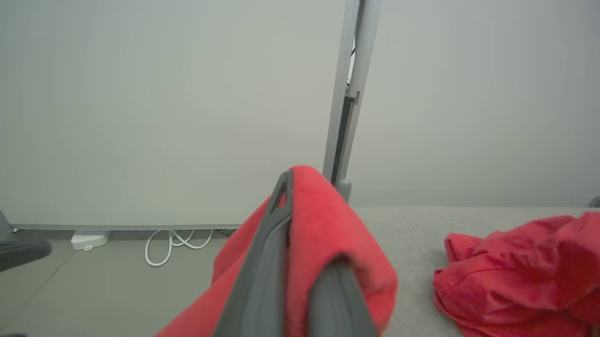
Of pixel (228, 26) and pixel (245, 205), nearest the camera position is pixel (228, 26).
Pixel (431, 261) has a depth from the camera of 28.1 cm.
Seen from the camera, of pixel (344, 28) and pixel (526, 70) the further one is pixel (526, 70).
Going straight from pixel (202, 48) to pixel (431, 261) covers 57.1 cm.
Pixel (431, 43) sits 53.5 cm from the camera.
In camera coordinates, pixel (202, 48) has a depth of 49.3 cm.
